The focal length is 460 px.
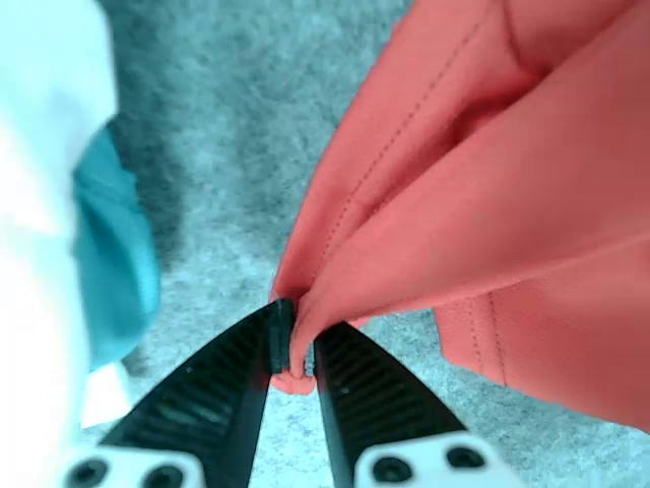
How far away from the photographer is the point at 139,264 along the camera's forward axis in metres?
0.10

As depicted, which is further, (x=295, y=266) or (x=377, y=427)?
(x=295, y=266)

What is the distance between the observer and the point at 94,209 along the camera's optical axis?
94 millimetres

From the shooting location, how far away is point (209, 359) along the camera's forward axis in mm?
102

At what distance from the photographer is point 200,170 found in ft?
0.38

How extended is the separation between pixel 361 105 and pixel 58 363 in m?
0.08

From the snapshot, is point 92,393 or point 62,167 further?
point 92,393

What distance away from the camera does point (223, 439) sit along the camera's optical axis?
0.267 ft

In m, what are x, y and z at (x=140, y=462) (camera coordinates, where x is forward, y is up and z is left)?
(0.074, -0.036, 0.027)

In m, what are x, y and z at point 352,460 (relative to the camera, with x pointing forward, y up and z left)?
(0.078, -0.037, -0.007)

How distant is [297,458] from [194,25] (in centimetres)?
15.4

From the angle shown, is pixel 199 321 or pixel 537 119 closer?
pixel 537 119

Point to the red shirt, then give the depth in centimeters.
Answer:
(488, 203), 10.7 centimeters

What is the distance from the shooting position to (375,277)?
4.55 inches

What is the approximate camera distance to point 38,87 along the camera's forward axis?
0.06 metres

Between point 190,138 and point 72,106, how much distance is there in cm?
4.5

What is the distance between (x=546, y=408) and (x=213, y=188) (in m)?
0.14

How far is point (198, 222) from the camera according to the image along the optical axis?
0.12 m
